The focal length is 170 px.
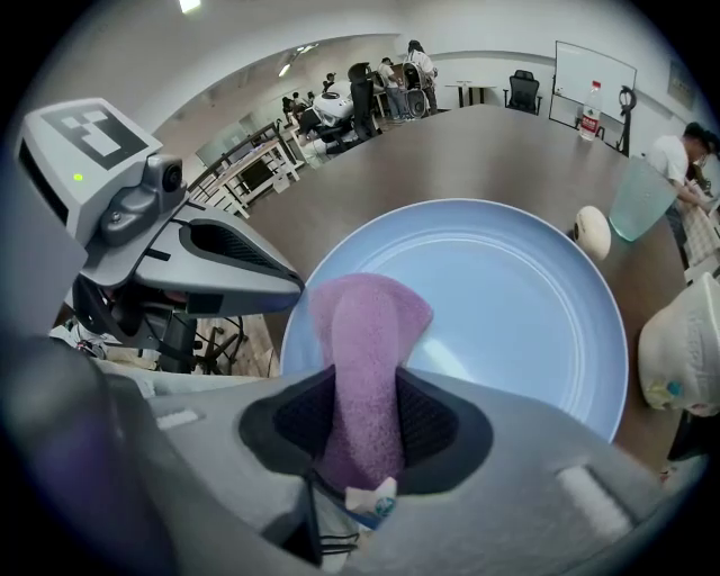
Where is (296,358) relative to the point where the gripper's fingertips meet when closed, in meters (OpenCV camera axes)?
(-0.042, 0.002, 0.010)

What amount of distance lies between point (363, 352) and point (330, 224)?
0.651 ft

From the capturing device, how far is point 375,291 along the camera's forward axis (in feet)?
0.377

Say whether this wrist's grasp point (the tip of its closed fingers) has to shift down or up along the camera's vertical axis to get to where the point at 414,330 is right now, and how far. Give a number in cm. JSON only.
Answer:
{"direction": "up", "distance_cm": 2.1}

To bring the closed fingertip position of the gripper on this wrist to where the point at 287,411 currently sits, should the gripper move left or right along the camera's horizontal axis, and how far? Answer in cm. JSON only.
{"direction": "left", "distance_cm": 2.2}

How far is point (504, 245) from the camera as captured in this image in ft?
0.415

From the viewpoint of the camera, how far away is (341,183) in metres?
0.304

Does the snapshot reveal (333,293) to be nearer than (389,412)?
No

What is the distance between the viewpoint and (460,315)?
4.74 inches

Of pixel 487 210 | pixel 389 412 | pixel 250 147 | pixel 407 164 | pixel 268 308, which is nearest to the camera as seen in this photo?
pixel 389 412

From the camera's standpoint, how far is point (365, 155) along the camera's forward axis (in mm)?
356

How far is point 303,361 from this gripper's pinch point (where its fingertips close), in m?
0.040

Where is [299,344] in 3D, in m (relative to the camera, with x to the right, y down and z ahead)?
(-0.048, 0.046, 0.122)

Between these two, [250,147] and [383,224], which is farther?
[250,147]

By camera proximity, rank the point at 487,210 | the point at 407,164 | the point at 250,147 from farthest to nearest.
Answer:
the point at 250,147
the point at 407,164
the point at 487,210

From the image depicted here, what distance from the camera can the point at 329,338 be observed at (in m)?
0.115

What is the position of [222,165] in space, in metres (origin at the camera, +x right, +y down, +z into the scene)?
(-2.872, -2.434, 2.481)

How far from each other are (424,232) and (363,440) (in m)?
0.170

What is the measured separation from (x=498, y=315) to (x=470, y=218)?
90 mm

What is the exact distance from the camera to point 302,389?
0.069 metres

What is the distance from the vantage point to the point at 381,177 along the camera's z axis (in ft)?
0.897

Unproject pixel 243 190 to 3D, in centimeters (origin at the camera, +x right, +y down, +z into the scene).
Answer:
(-243.6, -192.8, 282.5)

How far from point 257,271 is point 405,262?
0.398 ft

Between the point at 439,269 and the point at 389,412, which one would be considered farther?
the point at 439,269

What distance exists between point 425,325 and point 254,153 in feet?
9.243

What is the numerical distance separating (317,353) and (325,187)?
1.052 feet

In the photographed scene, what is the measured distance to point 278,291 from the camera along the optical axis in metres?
0.107
